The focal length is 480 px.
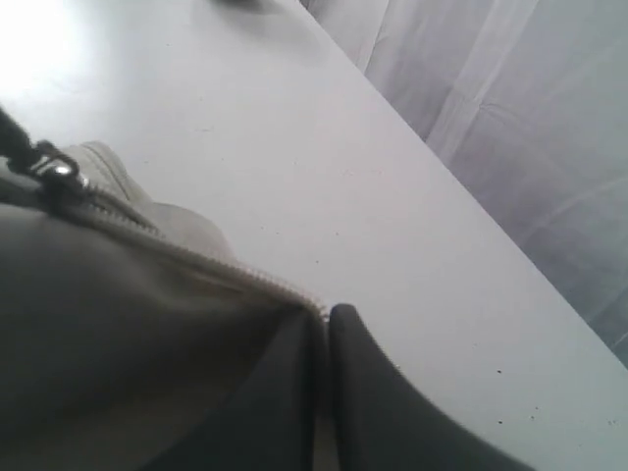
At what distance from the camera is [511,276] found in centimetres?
53.5

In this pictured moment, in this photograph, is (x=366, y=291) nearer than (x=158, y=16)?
Yes

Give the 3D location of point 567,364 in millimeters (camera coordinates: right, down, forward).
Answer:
(244, 145, 468)

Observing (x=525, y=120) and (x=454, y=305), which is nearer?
(x=454, y=305)

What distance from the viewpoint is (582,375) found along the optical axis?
465 millimetres

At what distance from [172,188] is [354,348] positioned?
40.8cm

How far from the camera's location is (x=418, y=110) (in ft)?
2.448

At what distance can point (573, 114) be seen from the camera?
1.815 feet

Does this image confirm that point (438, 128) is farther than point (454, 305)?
Yes

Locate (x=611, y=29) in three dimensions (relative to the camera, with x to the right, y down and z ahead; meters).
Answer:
(0.297, -0.183, 0.485)

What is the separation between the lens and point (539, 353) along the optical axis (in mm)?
468

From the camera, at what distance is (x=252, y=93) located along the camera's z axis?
0.632m

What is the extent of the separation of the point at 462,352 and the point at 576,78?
12.99 inches

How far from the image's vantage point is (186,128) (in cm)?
54.2

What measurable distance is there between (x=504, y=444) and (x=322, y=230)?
24.5cm

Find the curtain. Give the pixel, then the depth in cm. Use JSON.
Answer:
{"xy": [510, 118], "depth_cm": 62.3}

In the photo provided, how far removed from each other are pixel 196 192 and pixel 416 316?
0.243 m

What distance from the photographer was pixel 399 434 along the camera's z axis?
0.067 meters
